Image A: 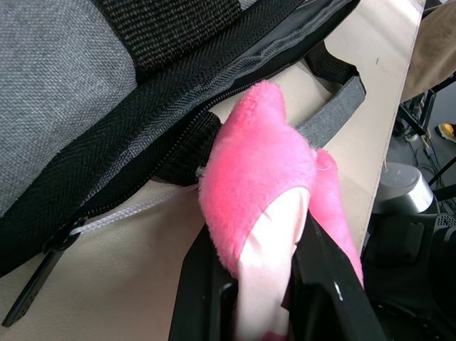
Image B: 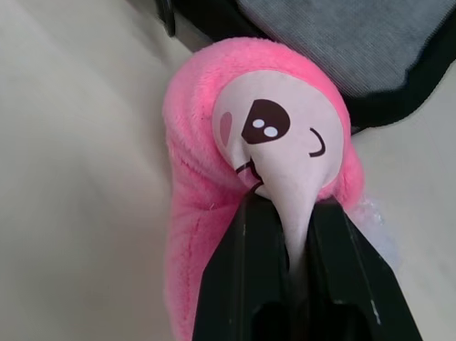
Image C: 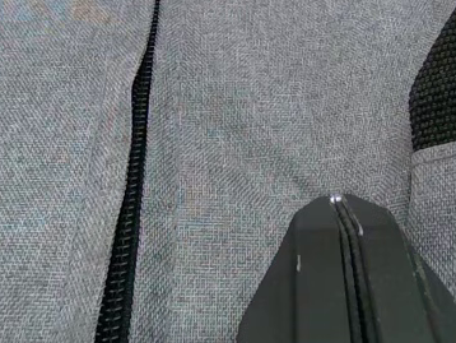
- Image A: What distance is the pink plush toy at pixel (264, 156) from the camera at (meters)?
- 0.062 metres.
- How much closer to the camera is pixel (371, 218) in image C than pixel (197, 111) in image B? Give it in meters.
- 0.023 metres.
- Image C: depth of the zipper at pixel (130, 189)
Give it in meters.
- 0.105 metres.
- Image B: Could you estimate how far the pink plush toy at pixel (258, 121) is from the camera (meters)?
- 0.084 metres.
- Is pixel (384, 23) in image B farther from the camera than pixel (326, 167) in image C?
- Yes.
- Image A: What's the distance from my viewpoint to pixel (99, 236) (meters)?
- 0.091 metres.
